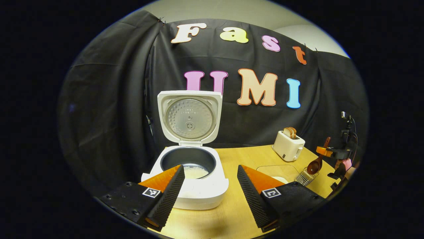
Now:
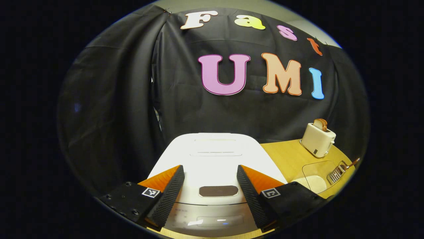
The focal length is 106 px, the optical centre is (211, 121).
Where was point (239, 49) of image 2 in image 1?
[220, 65]
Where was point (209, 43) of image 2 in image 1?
[194, 60]
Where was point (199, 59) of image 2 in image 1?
[185, 74]
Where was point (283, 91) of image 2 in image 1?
[256, 102]
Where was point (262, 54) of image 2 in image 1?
[239, 70]
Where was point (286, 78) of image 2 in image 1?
[260, 91]
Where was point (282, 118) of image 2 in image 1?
[256, 126]
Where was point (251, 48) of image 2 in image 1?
[230, 64]
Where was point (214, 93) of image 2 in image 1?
hidden
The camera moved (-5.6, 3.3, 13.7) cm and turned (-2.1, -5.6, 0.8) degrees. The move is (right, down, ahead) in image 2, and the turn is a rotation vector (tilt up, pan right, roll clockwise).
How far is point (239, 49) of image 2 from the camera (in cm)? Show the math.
Match in image 1: (220, 65)
Lens distortion: too large to triangulate
Depth by eye ≈ 47.9 cm
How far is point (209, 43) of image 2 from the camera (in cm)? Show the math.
Match in image 1: (194, 60)
Lens distortion: too large to triangulate
Depth by eye ≈ 49.4 cm
